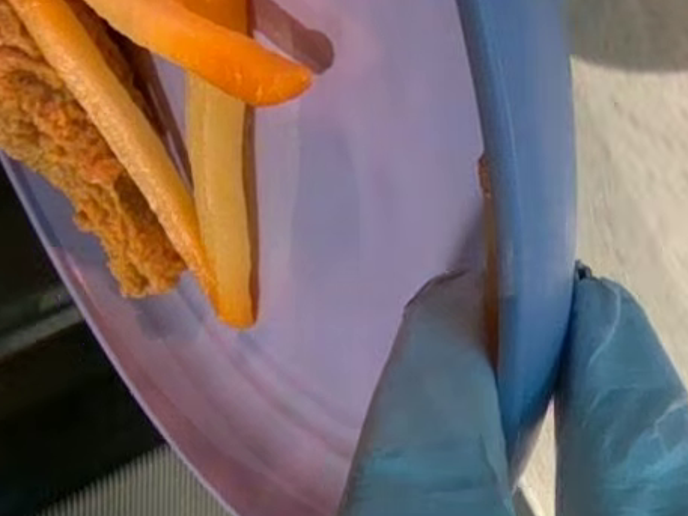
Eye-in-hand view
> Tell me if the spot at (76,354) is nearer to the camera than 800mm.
Yes
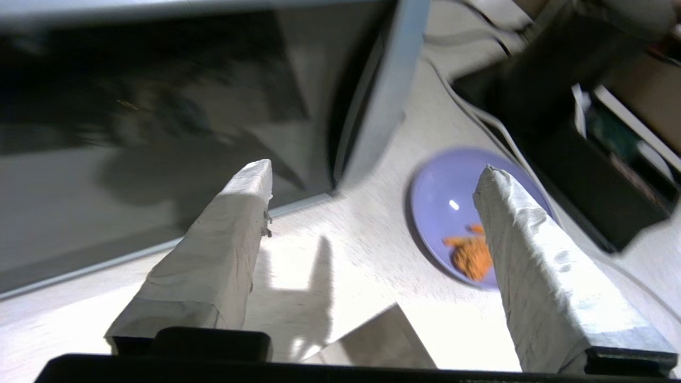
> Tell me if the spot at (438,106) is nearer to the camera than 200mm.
No
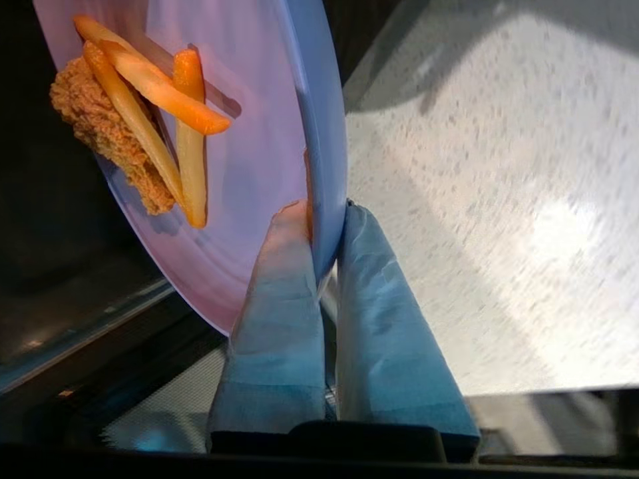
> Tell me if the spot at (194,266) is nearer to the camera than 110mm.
No
